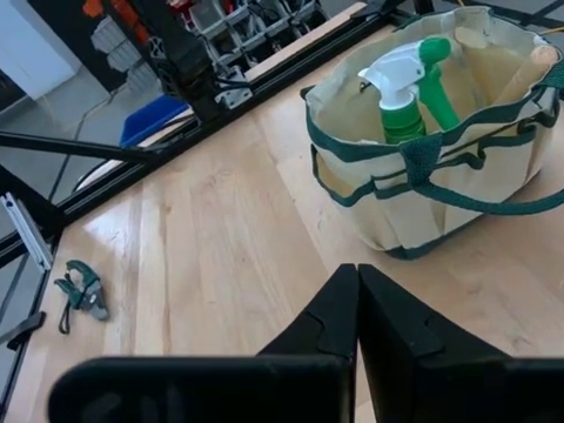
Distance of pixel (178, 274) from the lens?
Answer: Pixel (178, 274) sits 489 millimetres from the camera.
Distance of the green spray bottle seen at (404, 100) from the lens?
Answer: The green spray bottle seen at (404, 100) sits 284 millimetres from the camera.
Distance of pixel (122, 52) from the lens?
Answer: Pixel (122, 52) sits 2594 millimetres from the camera.
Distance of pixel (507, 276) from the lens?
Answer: Pixel (507, 276) sits 281 millimetres from the camera.
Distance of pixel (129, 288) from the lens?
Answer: Pixel (129, 288) sits 519 millimetres from the camera.
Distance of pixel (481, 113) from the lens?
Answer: Pixel (481, 113) sits 215 millimetres from the camera.
